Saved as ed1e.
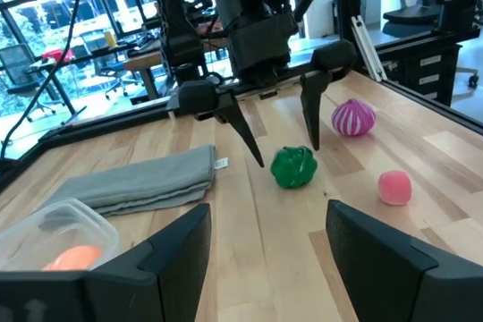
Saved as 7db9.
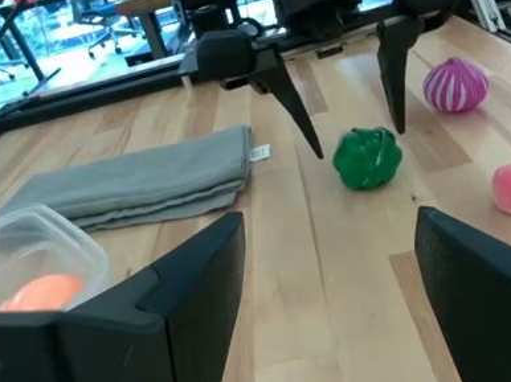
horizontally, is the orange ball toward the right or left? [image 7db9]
left
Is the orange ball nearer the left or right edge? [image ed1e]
left
